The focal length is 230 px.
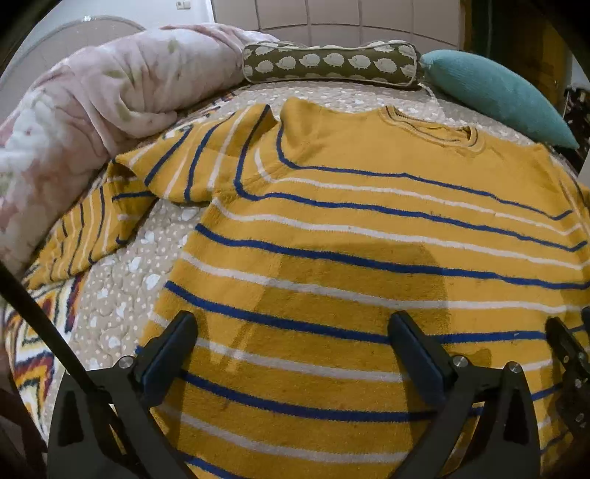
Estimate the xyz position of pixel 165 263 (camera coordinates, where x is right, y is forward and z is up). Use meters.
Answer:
(-0.089, 0.139, -0.012)

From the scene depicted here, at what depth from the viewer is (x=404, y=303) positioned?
0.105m

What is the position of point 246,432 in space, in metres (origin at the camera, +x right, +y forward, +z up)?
(-0.021, 0.076, -0.085)

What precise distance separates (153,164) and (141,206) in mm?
37

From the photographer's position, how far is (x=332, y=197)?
0.488 ft

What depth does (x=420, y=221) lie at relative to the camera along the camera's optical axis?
13.1 cm

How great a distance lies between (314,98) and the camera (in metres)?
0.318

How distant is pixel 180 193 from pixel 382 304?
15.5 cm

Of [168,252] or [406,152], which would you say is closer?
[168,252]

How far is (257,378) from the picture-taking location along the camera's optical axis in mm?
92

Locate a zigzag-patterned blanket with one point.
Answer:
(33, 349)

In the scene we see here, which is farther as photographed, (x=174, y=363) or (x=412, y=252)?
(x=412, y=252)

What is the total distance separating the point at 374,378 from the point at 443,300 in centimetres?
5.6

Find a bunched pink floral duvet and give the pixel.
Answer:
(92, 103)

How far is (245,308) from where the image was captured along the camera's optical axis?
11.0 cm

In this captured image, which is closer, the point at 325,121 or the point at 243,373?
the point at 243,373

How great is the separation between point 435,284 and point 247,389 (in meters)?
0.111

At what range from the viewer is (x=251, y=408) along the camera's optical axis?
8.3 centimetres

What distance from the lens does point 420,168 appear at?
0.164 metres
